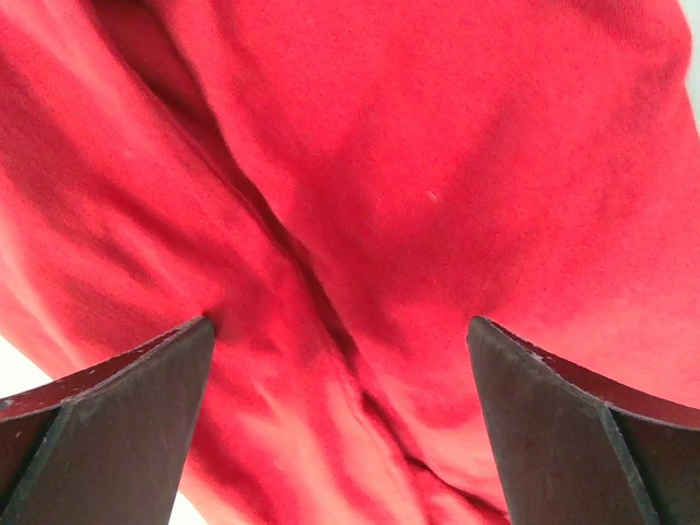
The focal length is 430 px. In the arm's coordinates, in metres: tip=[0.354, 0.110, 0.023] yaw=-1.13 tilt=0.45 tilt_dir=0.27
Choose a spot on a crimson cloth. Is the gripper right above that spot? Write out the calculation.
Crimson cloth: pixel (341, 177)
Going straight down, the gripper lands at: (339, 323)
Error right in the image ≈ 0.001 m
Error up in the image ≈ 0.051 m
Image right, in the arm's axes = (cos(yaw), sin(yaw)) = (cos(-1.13), sin(-1.13)) = (0.427, -0.904)
Image up, in the arm's axes = (-sin(yaw), cos(yaw)) = (0.904, 0.427)
Move = error right × image right + error up × image up = 0.001 × (0.427, -0.904) + 0.051 × (0.904, 0.427) = (0.047, 0.021) m
Target = tip + move = (0.354, 0.110) + (0.047, 0.021) = (0.401, 0.131) m
Length of the move = √(0.047² + 0.021²) = 0.051 m
Lined up (within 0.02 m)? 0.051 ≥ 0.02, so no
